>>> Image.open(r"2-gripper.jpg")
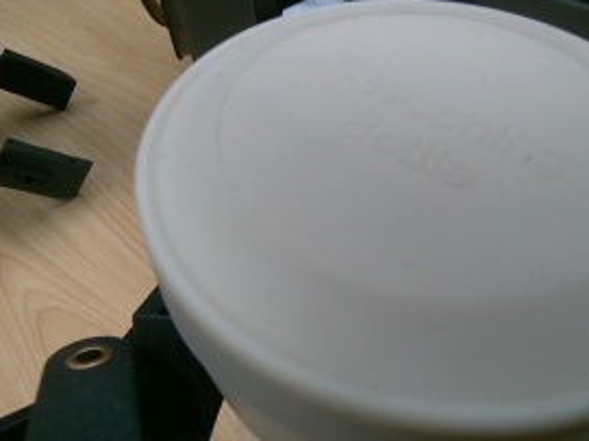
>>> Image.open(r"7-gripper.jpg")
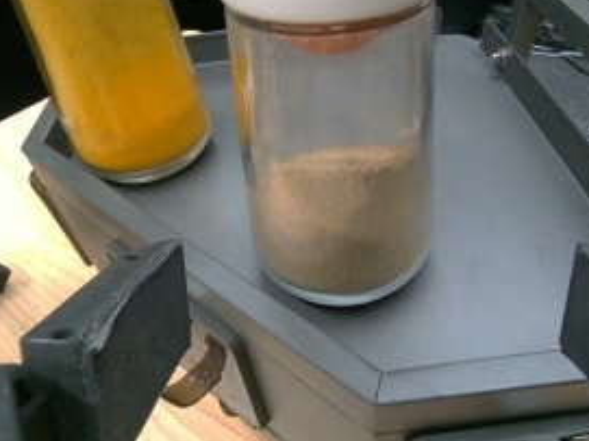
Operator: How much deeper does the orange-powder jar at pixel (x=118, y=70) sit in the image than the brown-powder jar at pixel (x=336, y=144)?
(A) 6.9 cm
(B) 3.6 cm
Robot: A
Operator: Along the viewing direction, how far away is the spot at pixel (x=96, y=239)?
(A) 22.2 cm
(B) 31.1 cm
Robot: A
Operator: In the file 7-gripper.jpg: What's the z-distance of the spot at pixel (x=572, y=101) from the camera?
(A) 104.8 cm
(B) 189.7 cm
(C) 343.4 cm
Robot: B
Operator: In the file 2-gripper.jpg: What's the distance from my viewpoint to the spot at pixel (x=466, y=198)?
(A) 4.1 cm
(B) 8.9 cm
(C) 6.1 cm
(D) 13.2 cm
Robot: C
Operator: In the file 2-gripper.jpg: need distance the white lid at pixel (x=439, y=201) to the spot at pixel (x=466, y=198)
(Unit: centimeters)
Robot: 0.4 cm.
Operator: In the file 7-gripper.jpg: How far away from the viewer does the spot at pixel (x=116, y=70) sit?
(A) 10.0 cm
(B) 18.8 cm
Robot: B
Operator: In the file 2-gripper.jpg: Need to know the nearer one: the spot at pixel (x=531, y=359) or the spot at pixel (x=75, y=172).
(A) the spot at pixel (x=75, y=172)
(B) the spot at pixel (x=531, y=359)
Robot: B
